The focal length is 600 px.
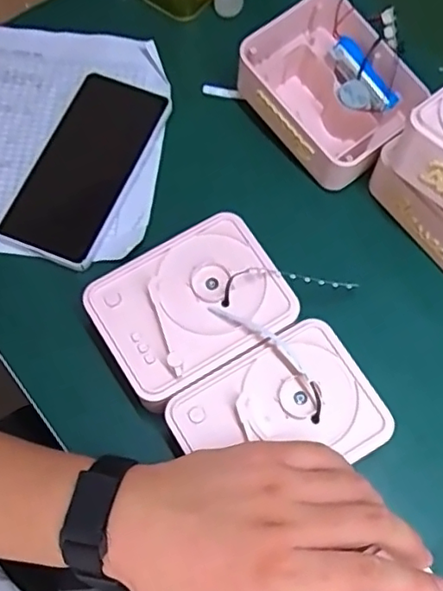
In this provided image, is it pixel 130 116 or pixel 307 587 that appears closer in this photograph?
pixel 307 587

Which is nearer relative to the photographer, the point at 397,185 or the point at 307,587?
the point at 307,587

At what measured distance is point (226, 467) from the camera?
0.328 meters

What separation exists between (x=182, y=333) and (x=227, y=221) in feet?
0.294

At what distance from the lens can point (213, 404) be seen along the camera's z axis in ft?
1.232

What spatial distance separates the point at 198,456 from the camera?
0.344 meters

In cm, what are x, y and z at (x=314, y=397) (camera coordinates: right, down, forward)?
(6.0, 6.8, 37.7)

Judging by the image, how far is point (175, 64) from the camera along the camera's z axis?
0.549 metres

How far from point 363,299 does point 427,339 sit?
0.186 ft

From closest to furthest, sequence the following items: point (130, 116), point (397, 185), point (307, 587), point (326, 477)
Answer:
point (307, 587)
point (326, 477)
point (397, 185)
point (130, 116)

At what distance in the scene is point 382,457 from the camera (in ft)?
1.316

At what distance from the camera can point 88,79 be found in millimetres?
521

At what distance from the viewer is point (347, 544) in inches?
11.81

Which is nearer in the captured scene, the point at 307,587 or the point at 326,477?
the point at 307,587

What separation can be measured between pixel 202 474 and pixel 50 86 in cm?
35.7

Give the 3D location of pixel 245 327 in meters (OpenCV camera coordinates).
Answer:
(0.017, 0.024, 0.398)

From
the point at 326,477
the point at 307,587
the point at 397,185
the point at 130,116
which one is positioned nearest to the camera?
the point at 307,587

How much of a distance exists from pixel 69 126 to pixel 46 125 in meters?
0.019

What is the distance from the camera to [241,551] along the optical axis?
0.297 meters

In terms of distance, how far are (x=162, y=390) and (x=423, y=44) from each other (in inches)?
23.83

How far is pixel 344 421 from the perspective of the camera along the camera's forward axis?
372mm

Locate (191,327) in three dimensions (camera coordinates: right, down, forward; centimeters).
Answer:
(-2.0, 2.4, 39.9)

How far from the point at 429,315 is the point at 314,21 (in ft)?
0.843
